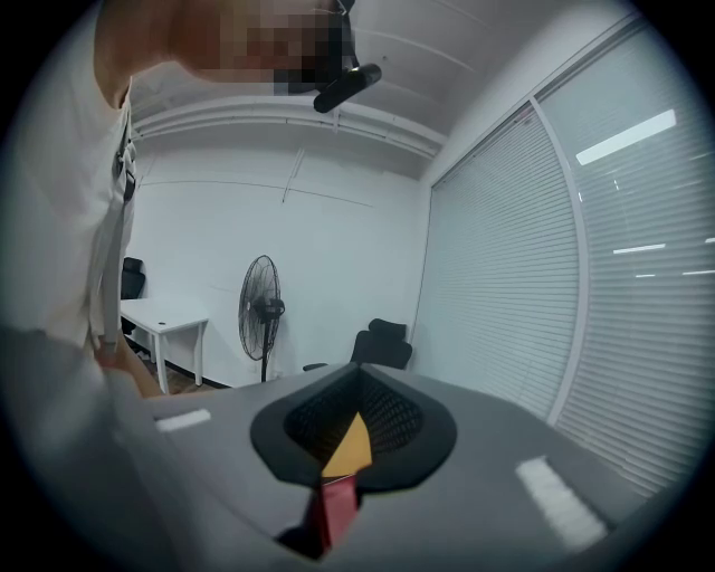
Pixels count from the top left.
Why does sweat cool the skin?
As sweat evaporates, it carries heat away from the skin.
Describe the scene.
A wide-angle view shows a plain white room with a black standing fan, a white table, dark chairs and glass panels with blinds. A person in a white top leans in at the left, with their face blurred out. In the foreground is a grey surface with a black, textured piece and yellow and red parts in front of it.
What's the depth of the point at (453, 351) in this frame? (Unit: m) Leave out the unit.
0.9
How far off is the point at (429, 196) from whoever took this picture? (Unit: m) Leave out the unit.
1.4
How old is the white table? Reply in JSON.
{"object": "white table", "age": null, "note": "can't be told from the photo"}
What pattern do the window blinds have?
The blinds have a pattern of narrow horizontal slats.
How much distance separates the camera from the black standing fan located at (260, 304)? (Unit: m) Leave out the unit.
1.2
